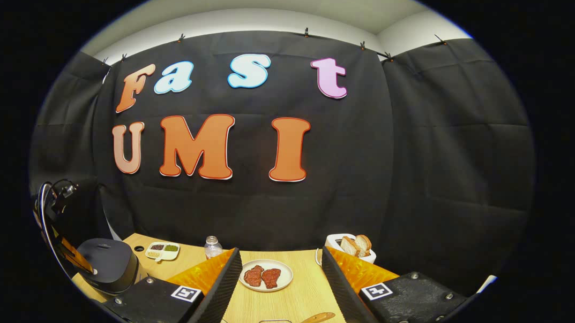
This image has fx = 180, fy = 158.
lens-to-point column 315, row 112 distance:
77.1 centimeters
est. distance point column 304, row 259 to point column 248, row 111:
78.5 centimeters
point column 246, row 101 ↔ point column 315, row 112 distance:
32.0 centimeters
measured depth of point column 283, row 79:
74.9 centimeters
distance camera to point column 246, row 101:
71.5 centimeters
point column 272, row 204 z distance from camera:
74.4 centimeters
point column 304, row 259 depth estimate:
63.6 centimeters
estimated depth of point column 185, row 59:
63.8 centimeters
